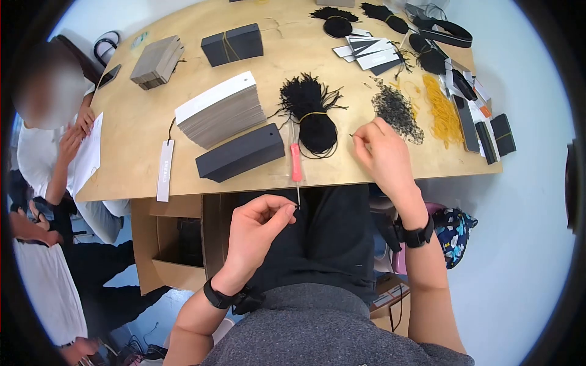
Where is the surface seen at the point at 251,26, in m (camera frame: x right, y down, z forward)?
(-0.090, -0.333, 0.274)

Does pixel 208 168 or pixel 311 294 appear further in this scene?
pixel 311 294

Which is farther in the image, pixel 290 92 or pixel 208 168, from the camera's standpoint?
pixel 290 92

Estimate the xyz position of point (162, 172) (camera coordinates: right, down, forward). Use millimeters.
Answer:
(-266, -31, 309)

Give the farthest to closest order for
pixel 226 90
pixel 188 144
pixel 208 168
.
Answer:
pixel 188 144
pixel 208 168
pixel 226 90

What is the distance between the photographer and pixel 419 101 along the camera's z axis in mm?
335

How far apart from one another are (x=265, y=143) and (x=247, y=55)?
254 mm

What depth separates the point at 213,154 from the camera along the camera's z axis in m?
0.241

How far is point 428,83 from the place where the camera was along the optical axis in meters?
0.334

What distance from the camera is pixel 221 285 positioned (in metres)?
0.233

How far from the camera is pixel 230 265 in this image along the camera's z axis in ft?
0.753

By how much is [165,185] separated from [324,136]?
31.6 cm

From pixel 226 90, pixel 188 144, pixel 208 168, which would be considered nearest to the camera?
pixel 226 90

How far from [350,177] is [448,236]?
18.86 inches

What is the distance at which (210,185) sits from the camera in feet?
1.044

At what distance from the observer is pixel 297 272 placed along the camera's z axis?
1.333ft

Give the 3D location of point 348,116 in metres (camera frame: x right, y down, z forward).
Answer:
(0.102, -0.132, 0.325)

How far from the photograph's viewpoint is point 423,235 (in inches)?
9.20

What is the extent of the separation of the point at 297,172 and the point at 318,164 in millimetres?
39

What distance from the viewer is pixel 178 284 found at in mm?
679

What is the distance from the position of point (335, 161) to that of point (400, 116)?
0.607 feet

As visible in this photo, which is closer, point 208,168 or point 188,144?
point 208,168

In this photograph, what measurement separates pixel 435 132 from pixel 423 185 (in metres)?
0.680
